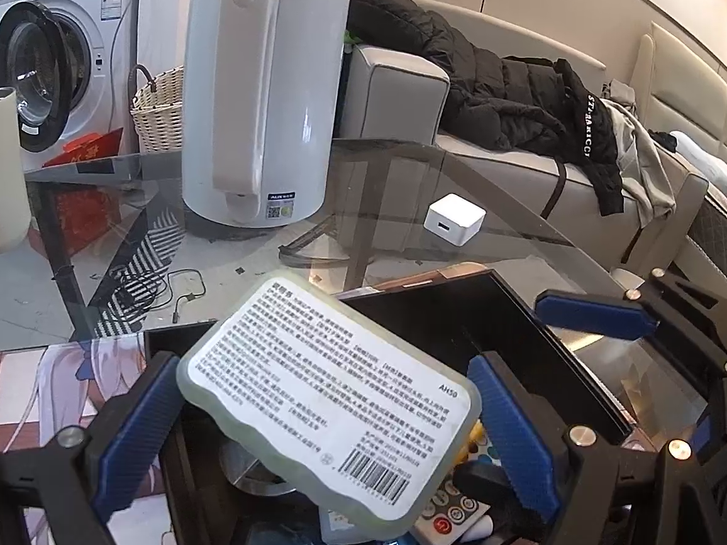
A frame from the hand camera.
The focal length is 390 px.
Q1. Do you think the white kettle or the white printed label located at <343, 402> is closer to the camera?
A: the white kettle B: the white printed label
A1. B

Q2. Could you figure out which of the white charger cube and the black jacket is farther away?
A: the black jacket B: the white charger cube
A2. A

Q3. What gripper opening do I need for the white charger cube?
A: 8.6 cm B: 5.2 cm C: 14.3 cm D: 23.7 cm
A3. B

